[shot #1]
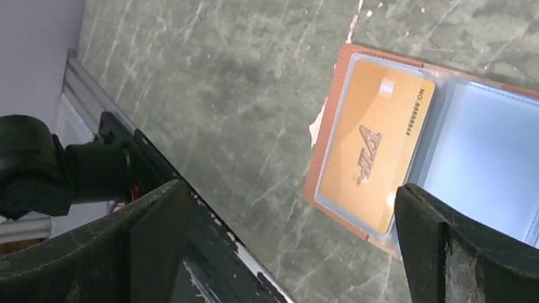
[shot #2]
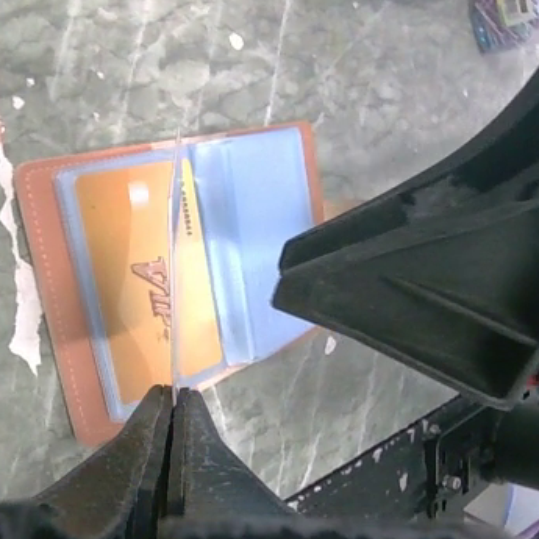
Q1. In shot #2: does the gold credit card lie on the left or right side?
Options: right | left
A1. left

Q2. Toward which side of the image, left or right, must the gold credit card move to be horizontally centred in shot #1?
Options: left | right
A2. left

